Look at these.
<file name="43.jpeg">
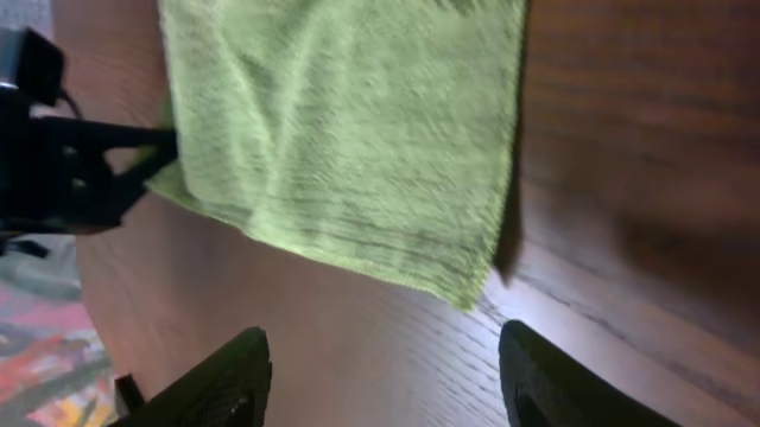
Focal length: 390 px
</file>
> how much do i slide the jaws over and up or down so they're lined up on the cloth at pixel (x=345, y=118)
Left by 1cm, up by 4cm
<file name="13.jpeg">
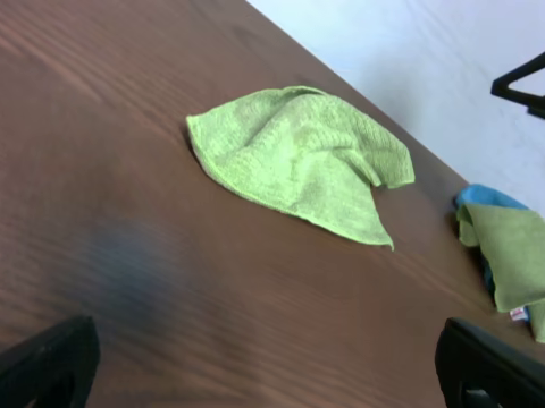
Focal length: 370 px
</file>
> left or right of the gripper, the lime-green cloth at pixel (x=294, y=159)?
Right
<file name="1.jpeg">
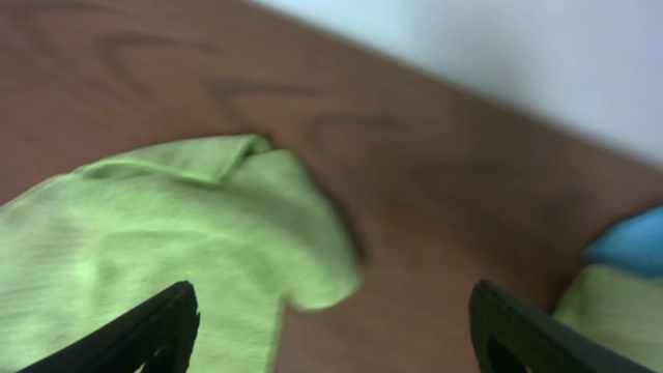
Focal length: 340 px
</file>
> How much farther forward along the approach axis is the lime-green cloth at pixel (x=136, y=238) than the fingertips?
~15cm
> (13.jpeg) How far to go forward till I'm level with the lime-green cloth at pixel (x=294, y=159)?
~32cm
